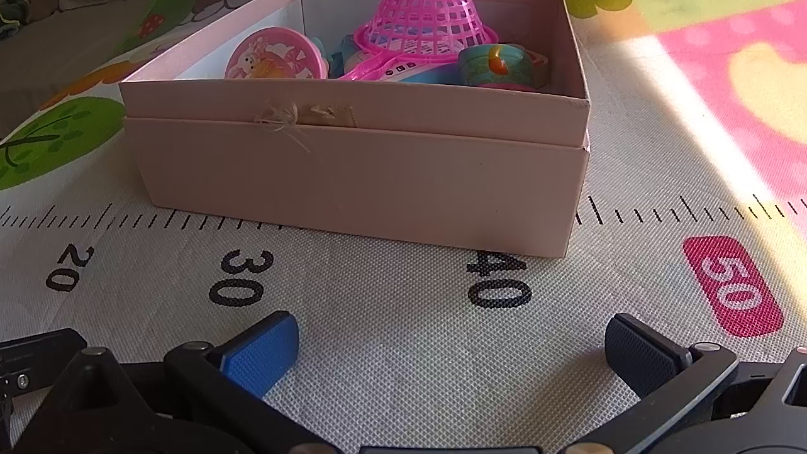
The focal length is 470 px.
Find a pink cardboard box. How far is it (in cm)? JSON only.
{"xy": [450, 165], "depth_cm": 16.0}
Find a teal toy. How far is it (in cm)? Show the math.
Location: (484, 66)
Edges: (459, 63), (533, 68)
Size in pixels = √((533 - 459)² + (68 - 63)²) = 74 px
True size ≈ 3.5 cm
Depth = focal length × true size / size in pixels = 470 × 3.5 / 74 = 22.2 cm
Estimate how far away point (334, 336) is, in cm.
15.1
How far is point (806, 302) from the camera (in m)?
0.155
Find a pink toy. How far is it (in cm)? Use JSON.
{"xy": [272, 52], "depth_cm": 20.4}
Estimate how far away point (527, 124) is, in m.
0.147
